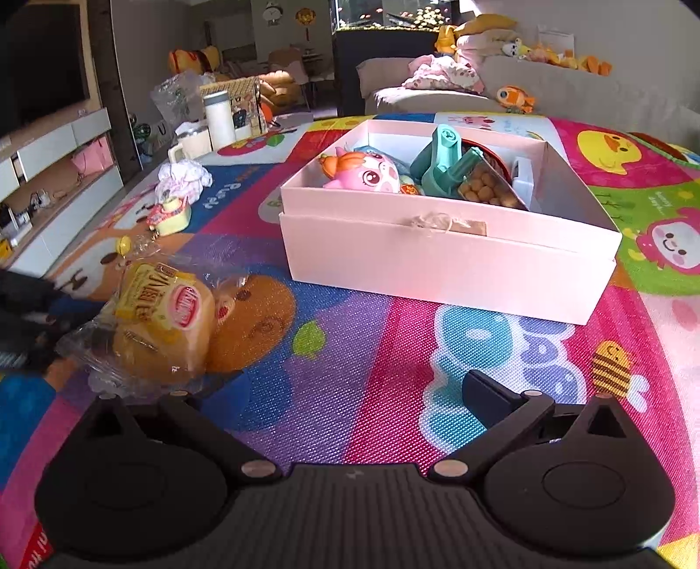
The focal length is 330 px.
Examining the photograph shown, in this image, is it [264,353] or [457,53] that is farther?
[457,53]

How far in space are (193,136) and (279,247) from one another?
63.5 centimetres

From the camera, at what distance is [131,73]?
207.0 centimetres

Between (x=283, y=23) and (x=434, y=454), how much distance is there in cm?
615.0

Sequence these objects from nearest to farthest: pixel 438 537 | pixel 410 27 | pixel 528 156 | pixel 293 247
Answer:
pixel 438 537 < pixel 293 247 < pixel 528 156 < pixel 410 27

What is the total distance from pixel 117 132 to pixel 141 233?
2.82 metres

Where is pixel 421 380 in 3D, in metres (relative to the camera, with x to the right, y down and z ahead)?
(0.033, 0.042, 0.156)

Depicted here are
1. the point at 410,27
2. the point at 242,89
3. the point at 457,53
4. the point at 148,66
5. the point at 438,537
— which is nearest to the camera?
the point at 438,537

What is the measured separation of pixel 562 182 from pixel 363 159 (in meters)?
0.17

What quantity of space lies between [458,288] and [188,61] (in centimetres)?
253.8

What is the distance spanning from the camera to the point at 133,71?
2.08 metres

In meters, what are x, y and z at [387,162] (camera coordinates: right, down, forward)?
(0.019, -0.078, 0.180)

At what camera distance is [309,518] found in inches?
1.70

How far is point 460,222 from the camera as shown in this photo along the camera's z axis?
15.5cm

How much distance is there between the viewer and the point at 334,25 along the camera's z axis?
1789 mm

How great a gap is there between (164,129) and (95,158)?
150.6 cm

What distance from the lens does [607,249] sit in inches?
5.30

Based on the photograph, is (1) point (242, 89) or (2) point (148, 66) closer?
(1) point (242, 89)

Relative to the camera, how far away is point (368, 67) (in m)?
1.76

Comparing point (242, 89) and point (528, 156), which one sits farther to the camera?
point (242, 89)

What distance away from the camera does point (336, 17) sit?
170.6 centimetres

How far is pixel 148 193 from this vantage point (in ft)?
1.29

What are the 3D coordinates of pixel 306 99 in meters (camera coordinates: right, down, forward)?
(-0.596, -2.357, 3.388)
